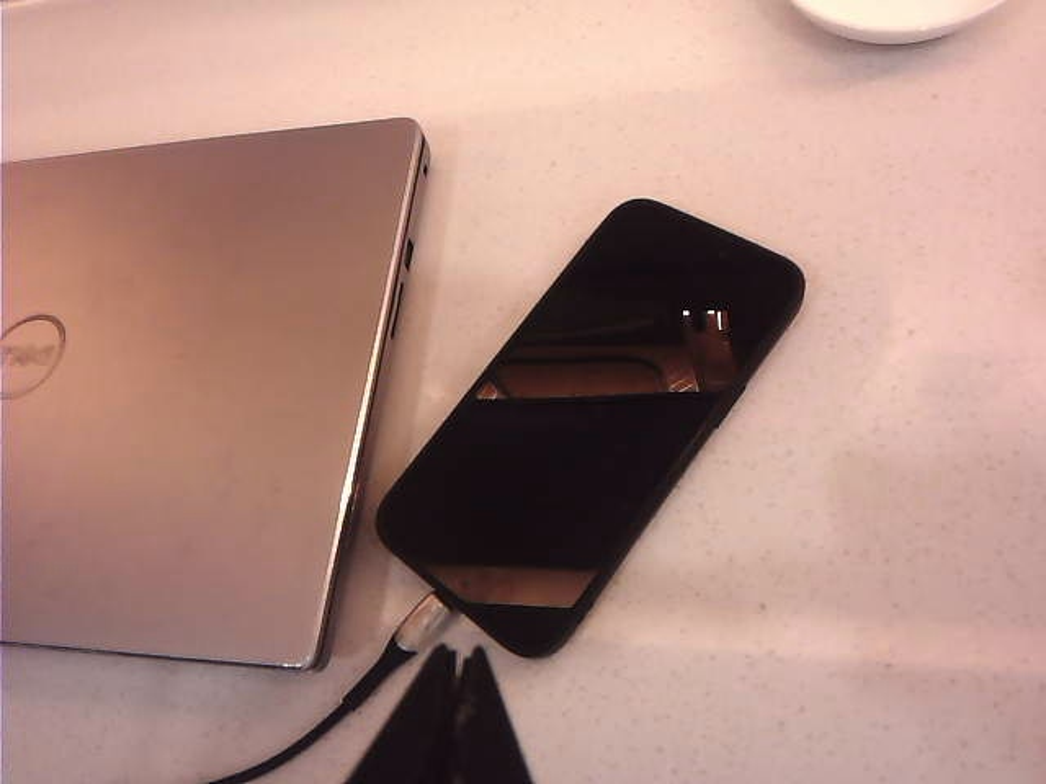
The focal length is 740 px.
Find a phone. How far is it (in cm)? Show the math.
Position in the image: (597, 425)
Edges: (449, 605), (726, 233)
Size in the image = sqrt((726 - 449)^2 + (605 - 233)^2) = 464 px
Physical size ≈ 16.4 cm
Depth = focal length * physical size / size in the image = 740 * 16.4 / 464 = 26.2 cm
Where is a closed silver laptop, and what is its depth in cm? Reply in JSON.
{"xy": [180, 374], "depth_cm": 29.0}
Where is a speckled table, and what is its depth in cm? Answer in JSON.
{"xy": [883, 539], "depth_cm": 22.8}
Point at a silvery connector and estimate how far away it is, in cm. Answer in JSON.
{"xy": [422, 621], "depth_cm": 24.4}
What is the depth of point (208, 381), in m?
0.286
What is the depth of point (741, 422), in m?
0.254
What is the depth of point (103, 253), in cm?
33.1
